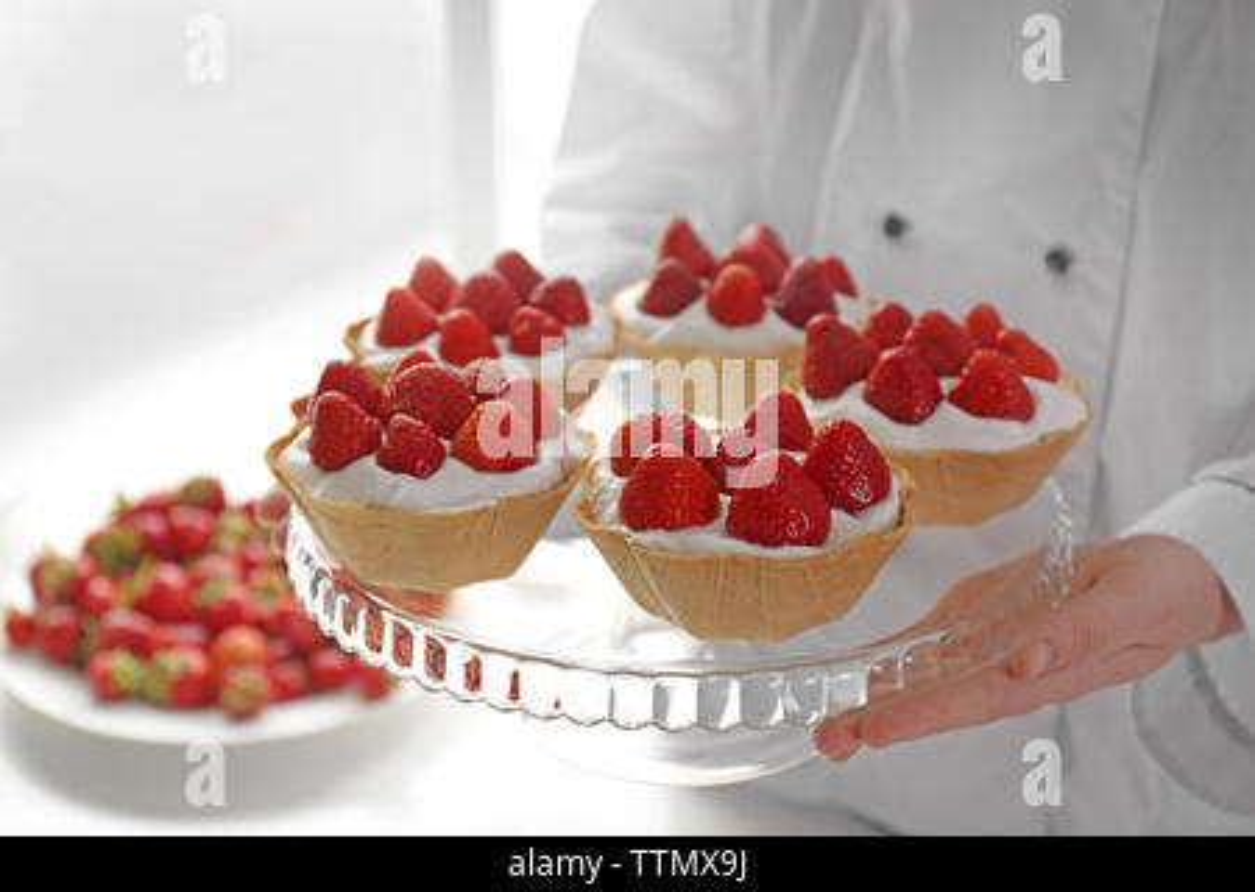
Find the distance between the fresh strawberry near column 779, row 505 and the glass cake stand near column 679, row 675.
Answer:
Estimated: 0.065 metres.
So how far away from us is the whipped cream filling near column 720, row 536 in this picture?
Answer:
Close to 0.725 metres.
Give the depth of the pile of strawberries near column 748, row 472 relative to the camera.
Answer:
Depth: 0.726 metres.
